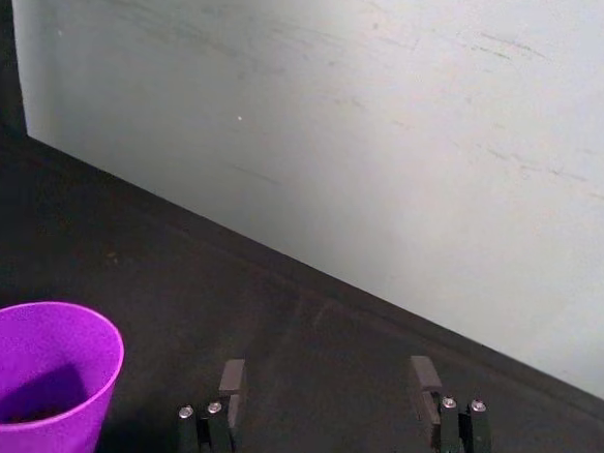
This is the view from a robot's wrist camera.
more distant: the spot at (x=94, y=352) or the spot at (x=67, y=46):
spot at (x=67, y=46)
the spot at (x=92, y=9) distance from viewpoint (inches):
28.9
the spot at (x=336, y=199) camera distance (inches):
28.2
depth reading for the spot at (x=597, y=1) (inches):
20.1
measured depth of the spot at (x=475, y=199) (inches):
25.2
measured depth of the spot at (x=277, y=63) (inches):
26.1
